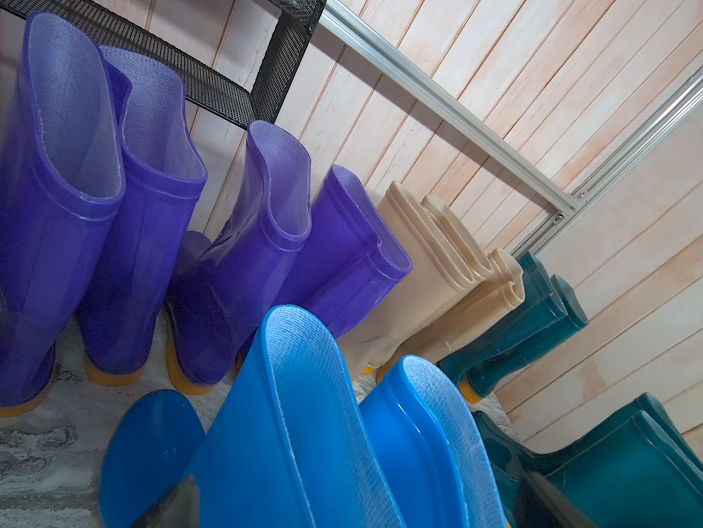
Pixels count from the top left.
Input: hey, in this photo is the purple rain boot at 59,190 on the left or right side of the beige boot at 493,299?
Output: Left.
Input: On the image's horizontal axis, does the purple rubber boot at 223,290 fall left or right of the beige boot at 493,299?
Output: Left.
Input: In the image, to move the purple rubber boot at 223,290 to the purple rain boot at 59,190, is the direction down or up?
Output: Up.
